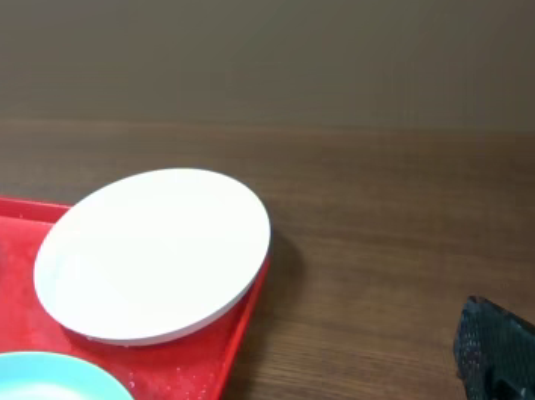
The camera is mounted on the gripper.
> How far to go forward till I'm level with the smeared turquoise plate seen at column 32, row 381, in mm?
133 mm.
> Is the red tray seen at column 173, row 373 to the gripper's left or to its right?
Left.
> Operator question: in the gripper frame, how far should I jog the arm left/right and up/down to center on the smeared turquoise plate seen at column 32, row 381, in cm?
Left 11.4 cm, down 18.4 cm.
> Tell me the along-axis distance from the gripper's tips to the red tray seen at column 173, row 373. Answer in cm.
14.3 cm.
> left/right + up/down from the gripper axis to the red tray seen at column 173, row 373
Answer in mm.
Left 30 mm, down 187 mm.
